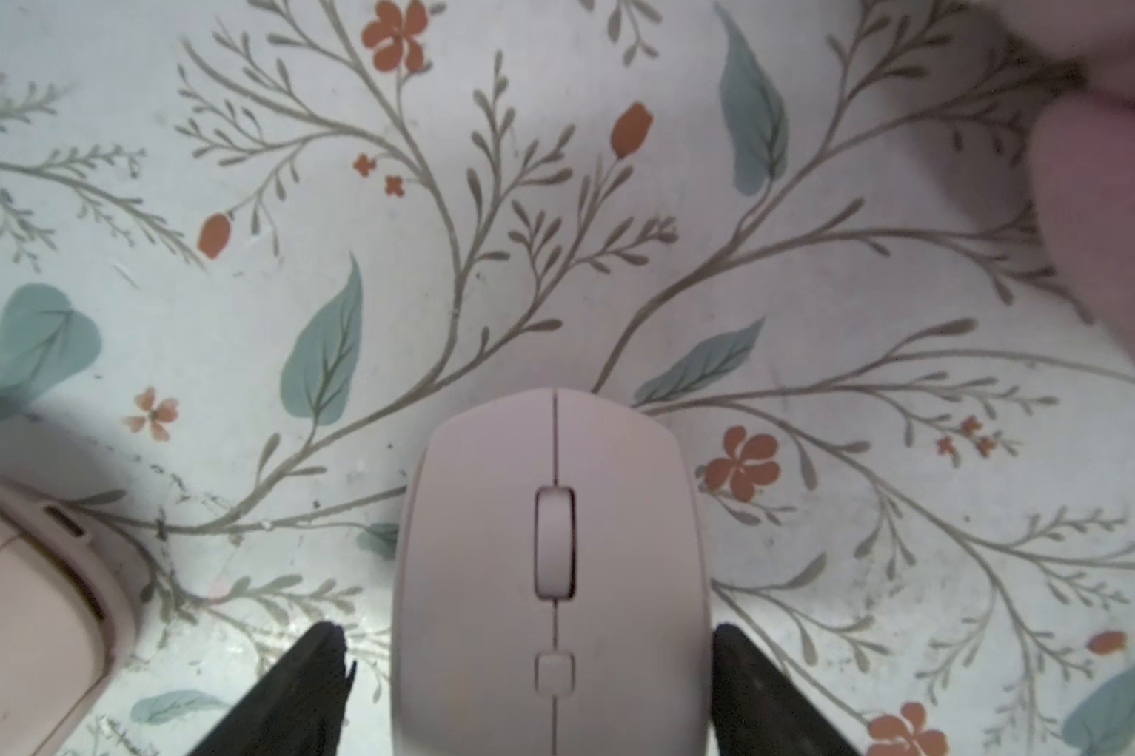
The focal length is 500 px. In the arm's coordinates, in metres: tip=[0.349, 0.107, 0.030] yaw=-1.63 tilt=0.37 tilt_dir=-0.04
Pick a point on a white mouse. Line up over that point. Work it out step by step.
White mouse: pixel (524, 754)
Where the gripper would land: (528, 657)
Error right in the image ≈ -0.001 m
Error up in the image ≈ -0.003 m
Image right, in the arm's axes = (cos(yaw), sin(yaw)) = (cos(-1.63), sin(-1.63)) = (-0.059, -0.998)
Image up, in the arm's axes = (-sin(yaw), cos(yaw)) = (0.998, -0.059)
Move = error right × image right + error up × image up = -0.001 × (-0.059, -0.998) + (-0.003) × (0.998, -0.059) = (-0.003, 0.001) m
New position = tip + move = (0.349, 0.107) + (-0.003, 0.001) = (0.346, 0.108) m
Distance to move = √((-0.003)² + 0.001²) = 0.003 m
Lined up to begin with (within 0.02 m)? 0.003 < 0.02, so yes
